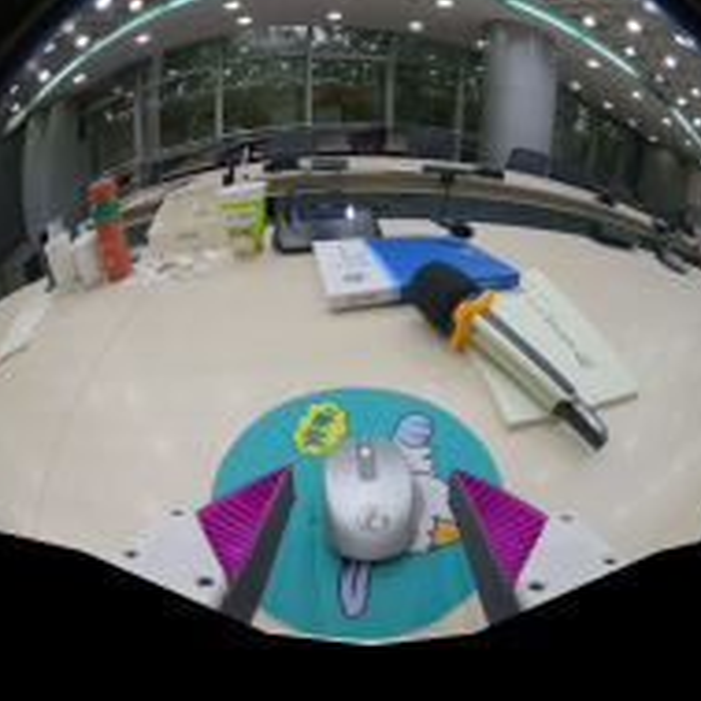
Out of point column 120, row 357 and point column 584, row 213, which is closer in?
point column 120, row 357

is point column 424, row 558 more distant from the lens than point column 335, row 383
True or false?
false

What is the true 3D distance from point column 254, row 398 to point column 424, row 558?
0.205 metres

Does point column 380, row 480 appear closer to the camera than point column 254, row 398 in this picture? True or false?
true

